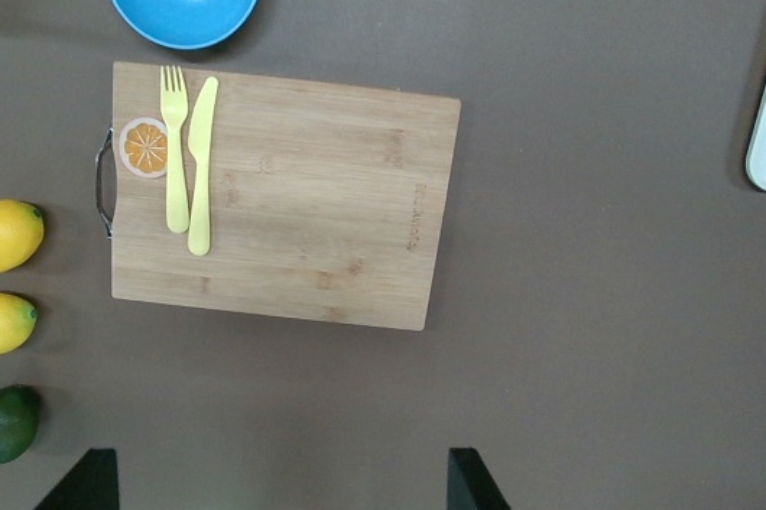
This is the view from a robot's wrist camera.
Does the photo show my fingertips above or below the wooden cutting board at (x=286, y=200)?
below
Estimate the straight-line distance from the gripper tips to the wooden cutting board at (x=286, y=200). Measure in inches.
about 16.0 in
